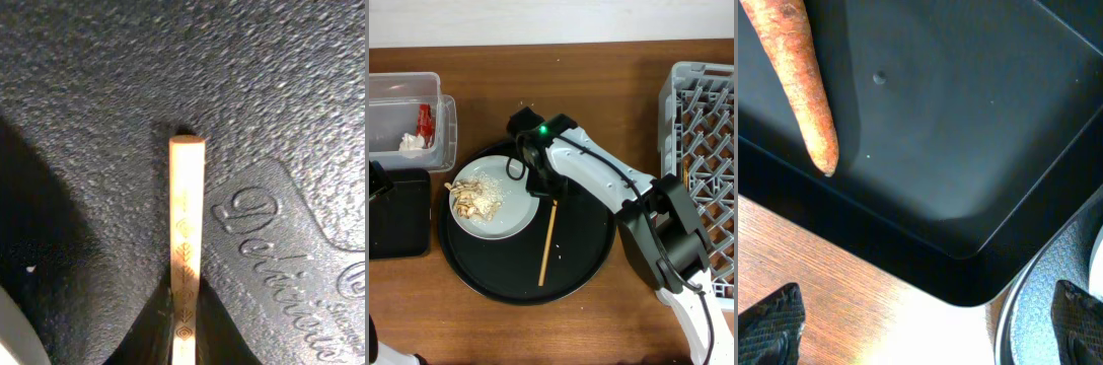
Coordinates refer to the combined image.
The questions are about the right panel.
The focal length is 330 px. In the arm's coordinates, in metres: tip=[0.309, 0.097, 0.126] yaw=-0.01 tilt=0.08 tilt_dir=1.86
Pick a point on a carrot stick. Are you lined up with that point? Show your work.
Carrot stick: pixel (793, 82)
Going straight down, the gripper lands at: (934, 160)
Error right in the picture ≈ -0.077 m
Error up in the picture ≈ 0.051 m
Picture right, in the arm's axes = (cos(yaw), sin(yaw)) = (cos(-0.01), sin(-0.01)) = (1.000, -0.010)
Picture up, in the arm's axes = (-sin(yaw), cos(yaw)) = (0.010, 1.000)
Move = error right * picture right + error up * picture up = -0.077 * (1.000, -0.010) + 0.051 * (0.010, 1.000) = (-0.076, 0.052) m
New position = tip + move = (0.309, 0.097) + (-0.076, 0.052) = (0.233, 0.149) m
Length of the move = sqrt((-0.076)^2 + 0.052^2) = 0.092 m
Lined up (within 0.02 m)? 0.092 >= 0.02, so no
